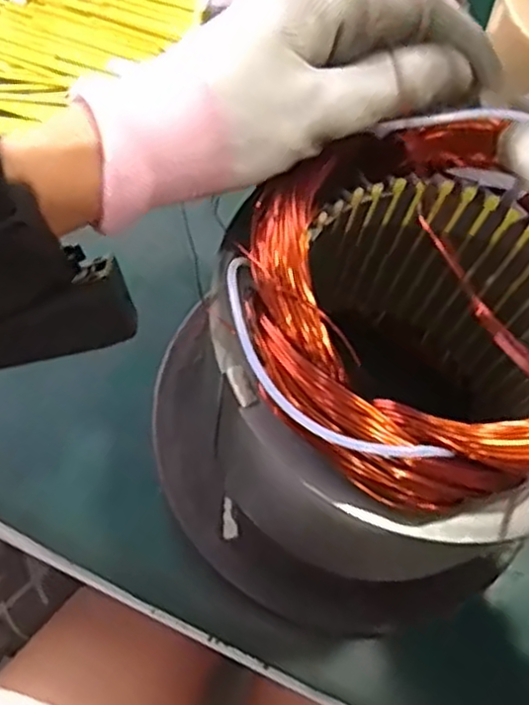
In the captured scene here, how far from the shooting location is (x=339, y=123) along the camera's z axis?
0.759ft

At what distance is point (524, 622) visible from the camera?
1.249 ft

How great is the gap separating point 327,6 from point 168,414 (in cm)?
21.5

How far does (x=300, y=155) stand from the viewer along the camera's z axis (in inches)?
9.22

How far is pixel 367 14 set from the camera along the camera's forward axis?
9.19 inches

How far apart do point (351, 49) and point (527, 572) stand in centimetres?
27.5

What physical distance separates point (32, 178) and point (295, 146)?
0.270ft

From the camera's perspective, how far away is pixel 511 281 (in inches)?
11.90

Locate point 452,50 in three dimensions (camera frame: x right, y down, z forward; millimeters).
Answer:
(62, -100, 242)

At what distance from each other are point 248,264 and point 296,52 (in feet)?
0.227

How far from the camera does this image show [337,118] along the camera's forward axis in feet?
0.756

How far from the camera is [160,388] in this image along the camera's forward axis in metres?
0.382

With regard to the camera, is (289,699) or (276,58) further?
(289,699)

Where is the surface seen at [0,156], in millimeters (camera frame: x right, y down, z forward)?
(-81, -60, 220)

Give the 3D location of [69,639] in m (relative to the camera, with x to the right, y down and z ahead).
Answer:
(-0.142, 0.206, 0.550)

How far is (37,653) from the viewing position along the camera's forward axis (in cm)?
54.4

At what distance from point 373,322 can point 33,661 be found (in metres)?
0.359

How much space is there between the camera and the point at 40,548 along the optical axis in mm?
365
